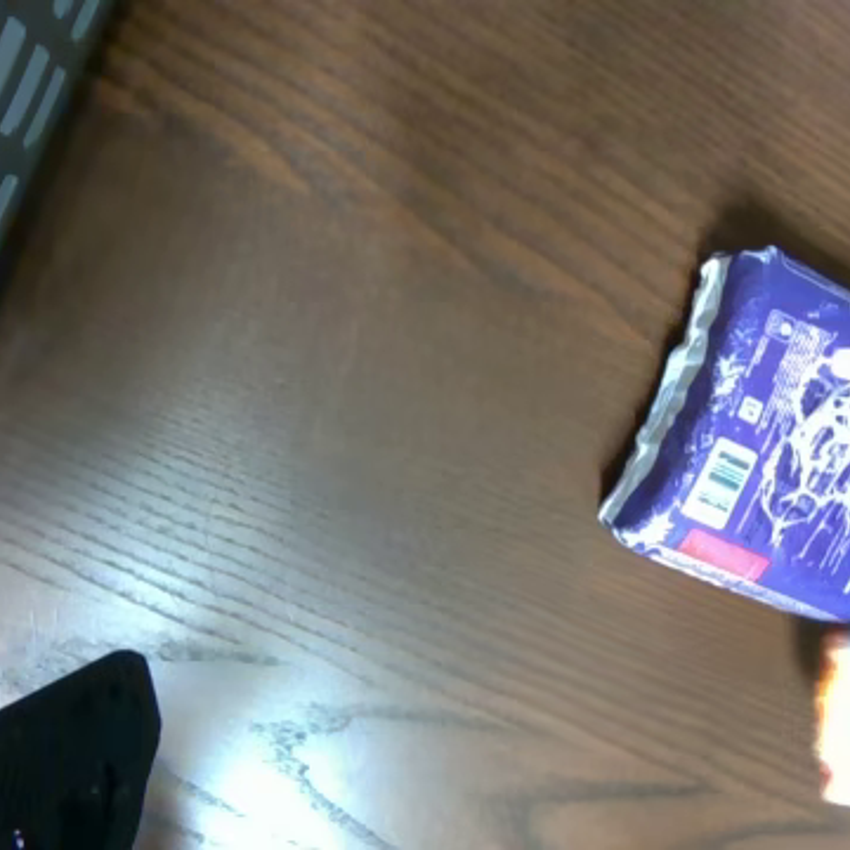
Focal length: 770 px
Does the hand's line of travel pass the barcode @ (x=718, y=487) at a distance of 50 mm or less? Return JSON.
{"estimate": false}
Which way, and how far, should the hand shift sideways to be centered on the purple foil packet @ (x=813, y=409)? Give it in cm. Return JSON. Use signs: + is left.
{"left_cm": -11.4}
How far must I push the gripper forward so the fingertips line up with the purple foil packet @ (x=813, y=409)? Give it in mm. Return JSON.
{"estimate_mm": 202}
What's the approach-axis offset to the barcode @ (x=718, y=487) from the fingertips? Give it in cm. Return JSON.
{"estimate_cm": 18.5}
